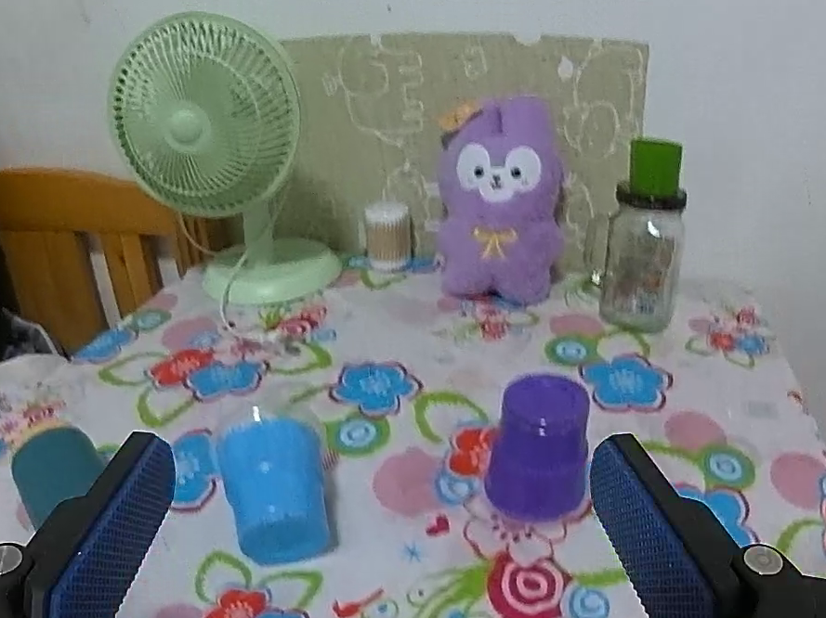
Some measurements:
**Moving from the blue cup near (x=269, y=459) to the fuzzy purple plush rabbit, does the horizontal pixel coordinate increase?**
yes

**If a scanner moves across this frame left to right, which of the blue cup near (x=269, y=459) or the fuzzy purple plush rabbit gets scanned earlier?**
the blue cup

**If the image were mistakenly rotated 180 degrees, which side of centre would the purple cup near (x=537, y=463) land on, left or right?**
left

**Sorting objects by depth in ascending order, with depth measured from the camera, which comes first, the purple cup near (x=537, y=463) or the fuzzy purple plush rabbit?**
the purple cup

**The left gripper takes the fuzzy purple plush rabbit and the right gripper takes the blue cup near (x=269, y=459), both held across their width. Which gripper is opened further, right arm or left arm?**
left arm

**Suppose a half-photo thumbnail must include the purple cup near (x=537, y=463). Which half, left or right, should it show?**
right

